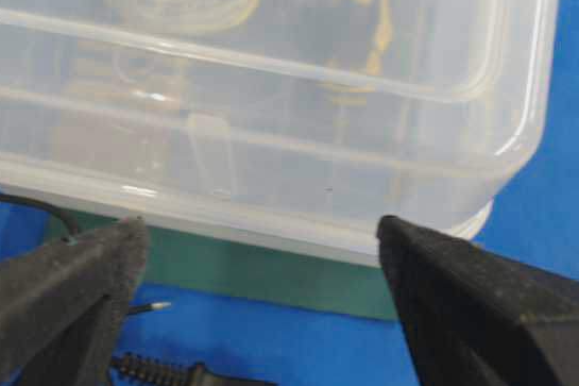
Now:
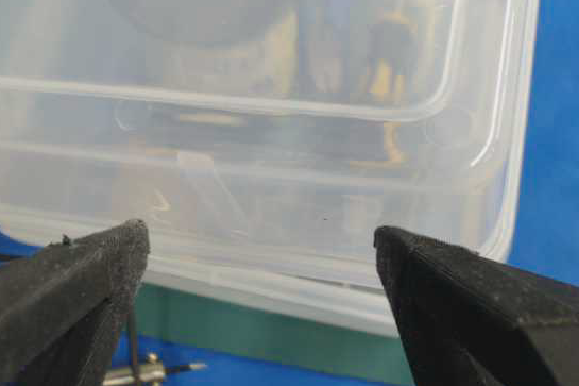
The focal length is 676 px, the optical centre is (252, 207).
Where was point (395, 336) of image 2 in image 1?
[377, 266]
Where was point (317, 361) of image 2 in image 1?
[291, 295]
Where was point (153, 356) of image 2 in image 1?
hidden
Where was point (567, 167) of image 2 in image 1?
[567, 75]
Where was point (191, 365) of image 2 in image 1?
[155, 304]
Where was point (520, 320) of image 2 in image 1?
on the gripper
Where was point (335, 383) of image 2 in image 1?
[311, 319]
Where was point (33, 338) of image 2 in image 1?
on the gripper
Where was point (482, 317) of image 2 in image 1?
on the gripper
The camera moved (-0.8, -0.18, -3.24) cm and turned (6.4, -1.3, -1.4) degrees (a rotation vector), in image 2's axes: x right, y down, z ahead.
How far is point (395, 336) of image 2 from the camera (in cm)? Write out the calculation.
In image 1: (377, 266)
Lens distortion: small
Without the rotation = (377, 266) rotated by (-6.4, 1.3, 1.4) degrees = (393, 347)
Parallax in y = 347 - 336 = 11 px
Pixels from centre = 347 - 207 = 140 px
Depth = (focal length * move down - pixels from centre * move ahead) / parallax = (676 * (-0.18) - 140 * (-3.24)) / 11 = (-121.68 - (-453.6)) / 11 = 331.92 / 11 = 30.2 cm
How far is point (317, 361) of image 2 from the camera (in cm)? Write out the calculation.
In image 1: (291, 295)
Lens distortion: small
Without the rotation = (291, 295) rotated by (-6.4, 1.3, 1.4) degrees = (304, 375)
Parallax in y = 375 - 361 = 14 px
Pixels from centre = 375 - 207 = 168 px
Depth = (focal length * move down - pixels from centre * move ahead) / parallax = (676 * (-0.18) - 168 * (-3.24)) / 14 = (-121.68 - (-544.32)) / 14 = 422.64 / 14 = 30.2 cm
